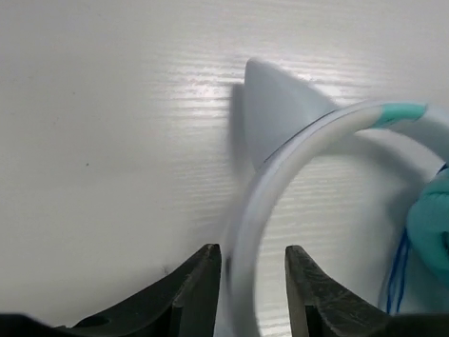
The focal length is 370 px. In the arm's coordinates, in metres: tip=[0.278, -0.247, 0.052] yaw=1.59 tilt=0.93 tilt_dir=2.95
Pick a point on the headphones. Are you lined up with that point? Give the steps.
Headphones: pixel (292, 122)
Where the gripper would land if it went straight down: (244, 248)
Gap right in the image ≈ 0.025 m
Gap up in the image ≈ 0.059 m
Image right, in the arm's axes = (cos(yaw), sin(yaw)) = (cos(1.59), sin(1.59)) = (-0.019, 1.000)
Image up, in the arm's axes = (-sin(yaw), cos(yaw)) = (-1.000, -0.019)
Move = gap right × image right + gap up × image up = 0.025 × (-0.019, 1.000) + 0.059 × (-1.000, -0.019) = (-0.059, 0.024) m
Target = tip + move = (0.278, -0.247) + (-0.059, 0.024) = (0.219, -0.223) m
Length of the move = √((-0.059)² + 0.024²) = 0.064 m
Lined up (within 0.02 m)? 0.064 ≥ 0.02, so no
